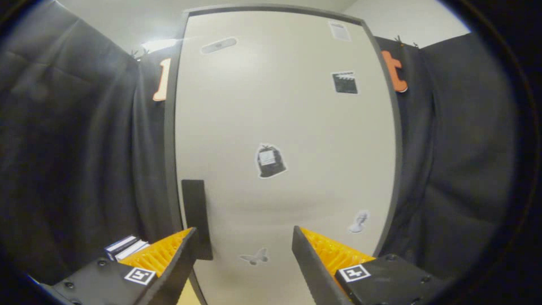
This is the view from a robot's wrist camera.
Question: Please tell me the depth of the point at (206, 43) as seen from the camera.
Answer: The camera is 230 millimeters from the point at (206, 43).

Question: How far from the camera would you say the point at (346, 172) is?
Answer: 249 millimeters, roughly.

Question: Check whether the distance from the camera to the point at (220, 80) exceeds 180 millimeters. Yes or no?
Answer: yes

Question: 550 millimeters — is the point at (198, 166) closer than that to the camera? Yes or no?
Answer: yes

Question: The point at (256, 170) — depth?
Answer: 238 millimeters from the camera.

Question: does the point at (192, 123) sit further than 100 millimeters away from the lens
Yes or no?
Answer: yes

